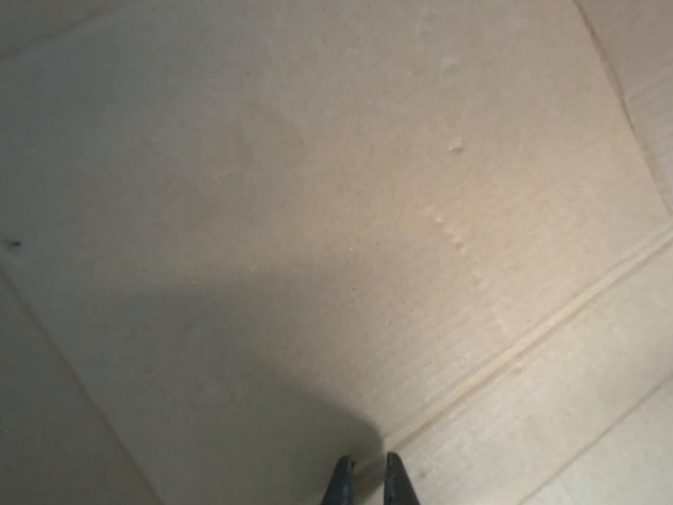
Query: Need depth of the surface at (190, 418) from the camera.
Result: 8.6cm
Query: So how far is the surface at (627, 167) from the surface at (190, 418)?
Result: 15.6cm
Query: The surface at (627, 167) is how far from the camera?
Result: 10.3cm
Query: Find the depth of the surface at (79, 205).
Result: 9.1cm
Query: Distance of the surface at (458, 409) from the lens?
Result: 9.1cm
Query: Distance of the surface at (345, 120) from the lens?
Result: 9.7cm
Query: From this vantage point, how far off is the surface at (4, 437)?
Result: 8.5cm
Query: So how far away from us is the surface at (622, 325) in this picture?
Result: 9.9cm
